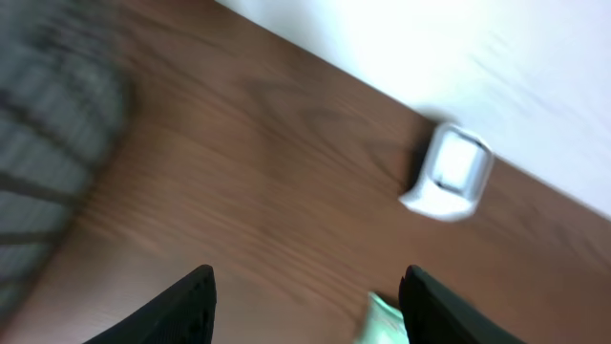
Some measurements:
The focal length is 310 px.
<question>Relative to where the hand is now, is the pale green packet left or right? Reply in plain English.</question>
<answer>Looks like right.</answer>
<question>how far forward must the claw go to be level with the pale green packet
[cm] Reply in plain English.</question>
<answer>Close to 20.1 centimeters.</answer>
